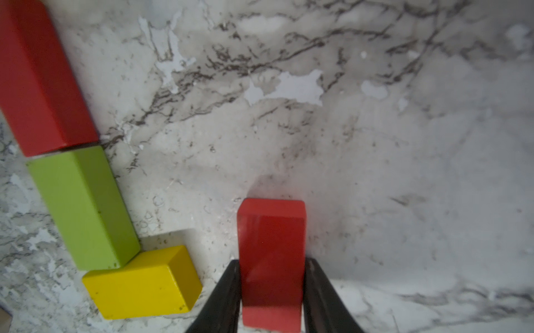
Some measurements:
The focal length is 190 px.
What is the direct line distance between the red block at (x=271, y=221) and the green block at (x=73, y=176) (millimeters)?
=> approximately 95 millimeters
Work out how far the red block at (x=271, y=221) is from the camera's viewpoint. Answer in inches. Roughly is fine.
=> approximately 3 inches
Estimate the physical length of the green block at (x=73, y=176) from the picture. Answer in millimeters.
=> approximately 59 millimeters
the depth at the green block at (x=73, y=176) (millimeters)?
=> approximately 88 millimeters
